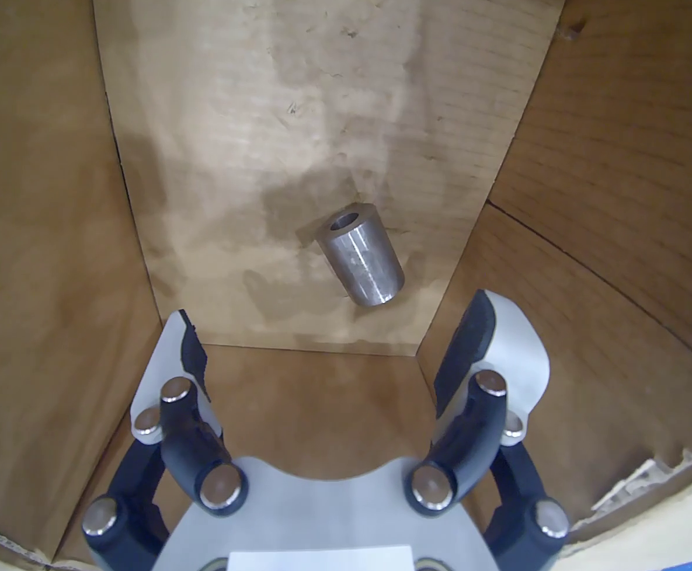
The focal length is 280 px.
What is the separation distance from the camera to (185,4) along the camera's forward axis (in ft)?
0.380

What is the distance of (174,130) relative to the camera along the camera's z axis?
0.473 feet

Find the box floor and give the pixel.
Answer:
(253, 107)

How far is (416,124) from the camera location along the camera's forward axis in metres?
0.157

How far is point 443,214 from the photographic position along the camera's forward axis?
0.192 metres

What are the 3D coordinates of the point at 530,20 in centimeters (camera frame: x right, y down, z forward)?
(9.6, -13.7, 13.3)

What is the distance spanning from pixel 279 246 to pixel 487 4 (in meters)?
0.176

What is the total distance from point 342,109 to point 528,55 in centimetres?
10.6

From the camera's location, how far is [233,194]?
0.168 m

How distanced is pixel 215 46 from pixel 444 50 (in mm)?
114

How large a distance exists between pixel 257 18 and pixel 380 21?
0.191 feet

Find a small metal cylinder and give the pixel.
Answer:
(358,256)

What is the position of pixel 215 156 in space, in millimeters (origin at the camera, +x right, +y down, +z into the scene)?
(-74, -71, 153)

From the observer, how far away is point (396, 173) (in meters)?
0.172

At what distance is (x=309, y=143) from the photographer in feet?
0.510

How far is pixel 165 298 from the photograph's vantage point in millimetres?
200
